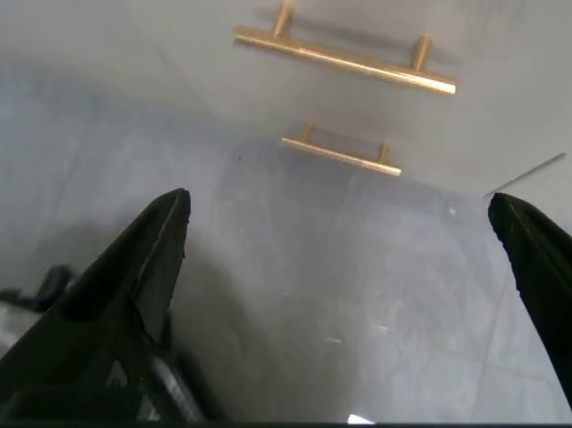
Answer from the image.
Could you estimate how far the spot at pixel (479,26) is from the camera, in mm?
~219 mm

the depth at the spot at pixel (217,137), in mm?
~707 mm

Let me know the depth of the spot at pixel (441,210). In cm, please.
~64.3 cm

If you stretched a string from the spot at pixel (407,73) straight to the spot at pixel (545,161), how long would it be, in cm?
~20.7 cm

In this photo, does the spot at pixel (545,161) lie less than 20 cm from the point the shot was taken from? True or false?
False

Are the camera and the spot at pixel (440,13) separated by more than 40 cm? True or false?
False

